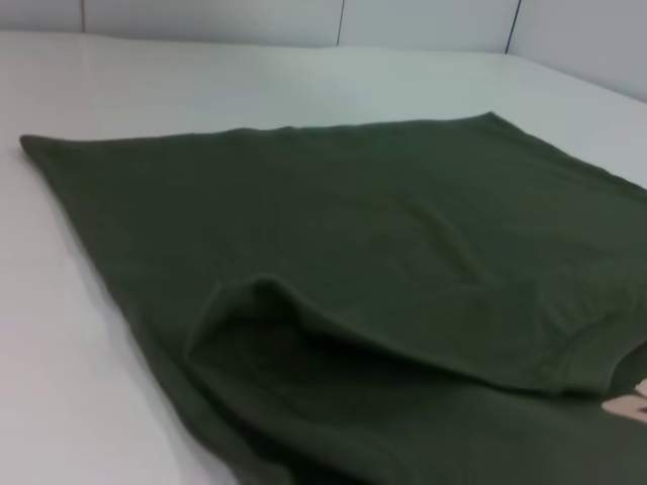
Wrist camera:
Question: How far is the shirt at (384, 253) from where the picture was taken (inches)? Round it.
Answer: Somewhere near 16 inches.

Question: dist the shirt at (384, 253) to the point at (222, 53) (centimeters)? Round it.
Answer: About 57 centimeters, straight-line.

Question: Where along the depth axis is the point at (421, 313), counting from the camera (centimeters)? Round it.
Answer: Somewhere near 36 centimeters.

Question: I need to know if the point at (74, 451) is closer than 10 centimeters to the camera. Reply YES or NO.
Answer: NO

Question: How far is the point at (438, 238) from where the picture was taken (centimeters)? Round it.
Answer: Maybe 45 centimeters.

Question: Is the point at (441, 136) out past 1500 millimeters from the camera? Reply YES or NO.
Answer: NO

